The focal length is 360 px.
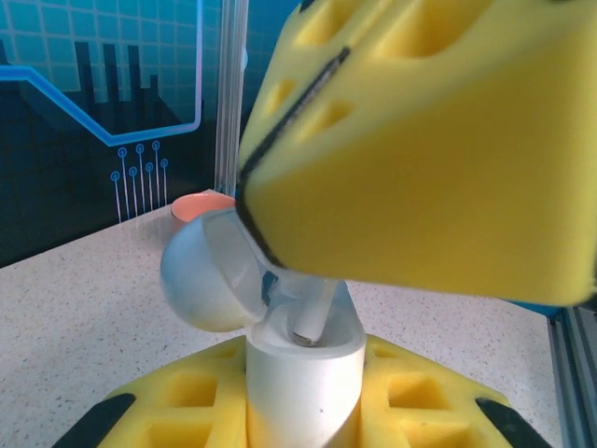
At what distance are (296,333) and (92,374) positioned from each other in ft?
1.317

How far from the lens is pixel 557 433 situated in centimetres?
38.4

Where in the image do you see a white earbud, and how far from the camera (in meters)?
(316, 313), 0.066 meters

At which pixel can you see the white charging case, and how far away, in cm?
(303, 374), 5.9 cm

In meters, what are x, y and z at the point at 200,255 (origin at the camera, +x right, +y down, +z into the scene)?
(-0.017, 0.006, 0.064)

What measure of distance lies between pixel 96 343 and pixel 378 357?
432 millimetres

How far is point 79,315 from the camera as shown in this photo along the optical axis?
44.7 centimetres

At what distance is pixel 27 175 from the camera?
503mm

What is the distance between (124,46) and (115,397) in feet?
2.091

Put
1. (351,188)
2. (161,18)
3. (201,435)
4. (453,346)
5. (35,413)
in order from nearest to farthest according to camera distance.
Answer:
(351,188)
(201,435)
(35,413)
(453,346)
(161,18)

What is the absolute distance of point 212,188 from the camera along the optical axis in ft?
2.858

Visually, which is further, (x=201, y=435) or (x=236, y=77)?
(x=236, y=77)

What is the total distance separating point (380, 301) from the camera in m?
0.550

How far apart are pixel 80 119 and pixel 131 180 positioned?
5.61 inches

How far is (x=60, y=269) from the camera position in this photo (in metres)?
0.519

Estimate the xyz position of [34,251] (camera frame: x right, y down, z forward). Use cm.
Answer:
(-40.1, 4.3, 54.7)

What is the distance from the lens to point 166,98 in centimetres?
67.0

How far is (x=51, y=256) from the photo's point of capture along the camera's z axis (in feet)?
1.781

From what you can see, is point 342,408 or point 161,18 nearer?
point 342,408
